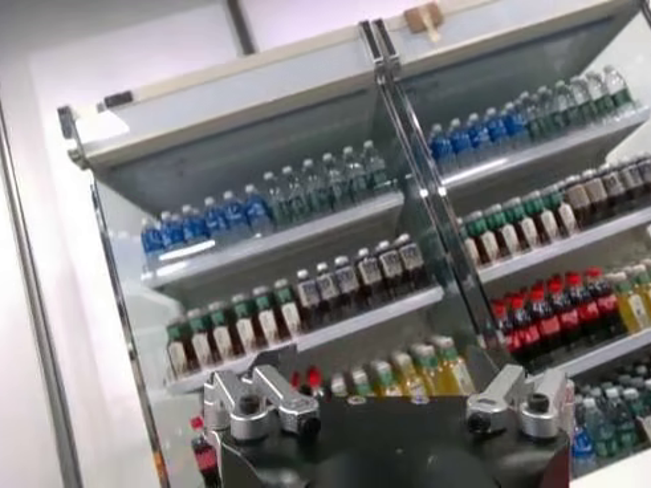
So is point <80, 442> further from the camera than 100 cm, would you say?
yes

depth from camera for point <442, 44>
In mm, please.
roughly 1400 mm

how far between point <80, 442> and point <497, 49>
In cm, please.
roughly 224.3 cm

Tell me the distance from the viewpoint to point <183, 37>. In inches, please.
roughly 94.3 in

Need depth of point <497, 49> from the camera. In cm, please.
roughly 148.0 cm

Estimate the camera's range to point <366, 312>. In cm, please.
roughly 136.5 cm

